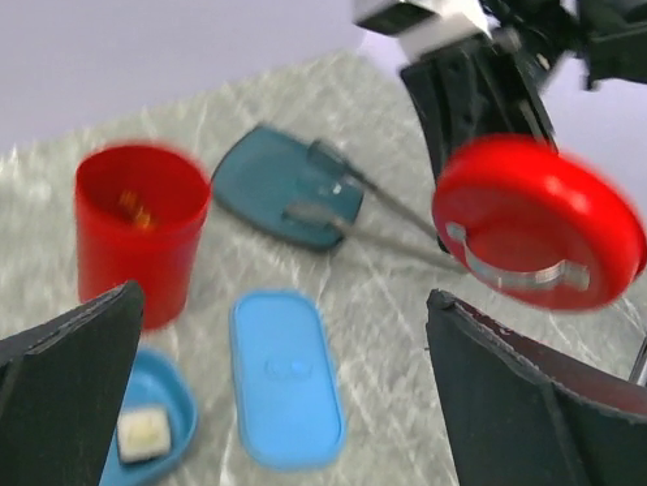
> I need to know: is the lid near (285, 377) over 0.8 metres from the camera?
(A) No
(B) Yes
A
> Which is at a greater distance from the camera, the spot at pixel (478, 342) or the spot at pixel (448, 142)?
(A) the spot at pixel (478, 342)
(B) the spot at pixel (448, 142)
B
> is the camera less than 0.19 metres away from the spot at pixel (1, 437)
(A) No
(B) Yes
B
> Determine whether the spot at pixel (530, 285) or the spot at pixel (218, 345) is closer to the camera.
(A) the spot at pixel (218, 345)
(B) the spot at pixel (530, 285)
B
> depth of the spot at pixel (259, 181)
(A) 0.652 metres
(B) 1.323 metres
(C) 0.321 metres
A
> Estimate the real-world distance between the lid near (285, 377) and the spot at pixel (218, 345).
(A) 0.074 metres
(B) 0.052 metres
(C) 0.037 metres
A
